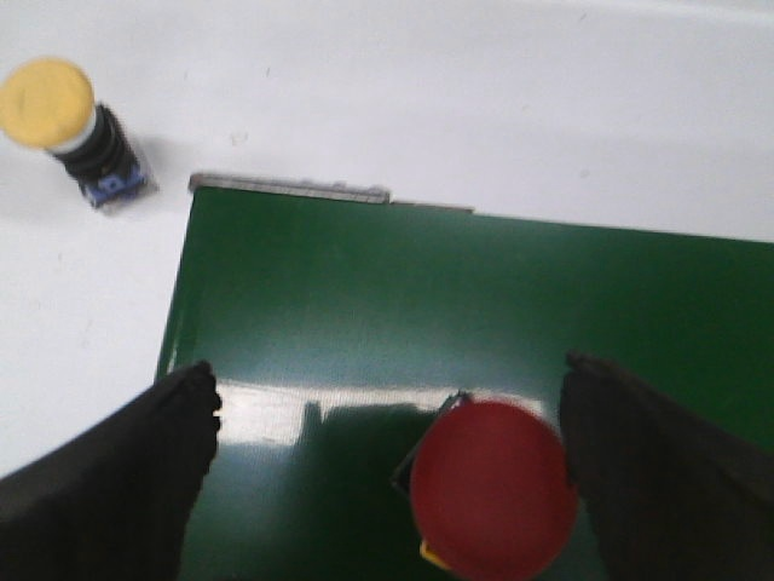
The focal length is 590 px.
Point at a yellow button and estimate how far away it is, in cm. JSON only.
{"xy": [46, 96], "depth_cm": 23.5}
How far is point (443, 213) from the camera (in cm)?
22.8
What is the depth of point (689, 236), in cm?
22.4
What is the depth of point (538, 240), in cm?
22.5
